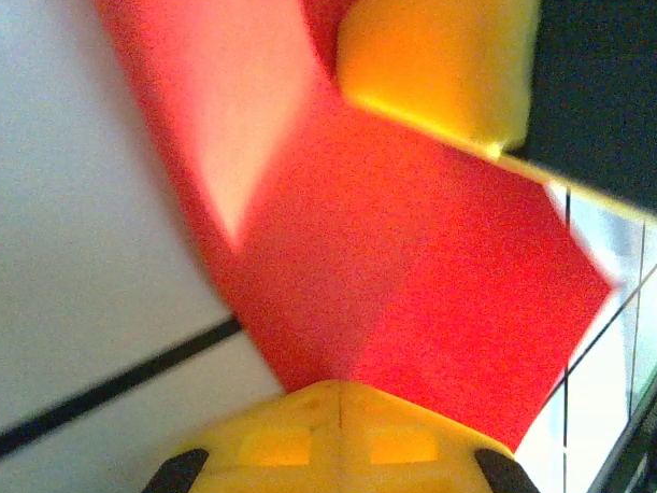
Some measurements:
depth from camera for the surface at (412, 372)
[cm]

11.2 centimetres.

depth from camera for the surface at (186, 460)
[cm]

6.1 centimetres.

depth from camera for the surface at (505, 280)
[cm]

13.7 centimetres.

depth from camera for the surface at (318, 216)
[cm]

8.5 centimetres.

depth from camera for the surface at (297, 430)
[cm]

7.1 centimetres.

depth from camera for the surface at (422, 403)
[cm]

11.5 centimetres.

